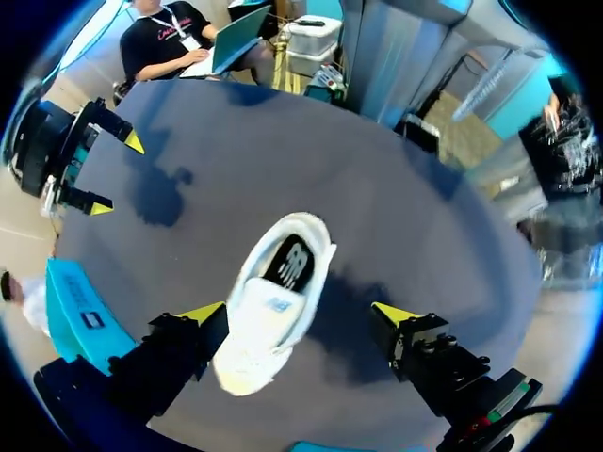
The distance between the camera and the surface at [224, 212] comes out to 31.4 centimetres.
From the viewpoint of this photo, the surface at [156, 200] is 32.5 centimetres away.
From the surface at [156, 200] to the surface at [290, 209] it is 27.7 centimetres.
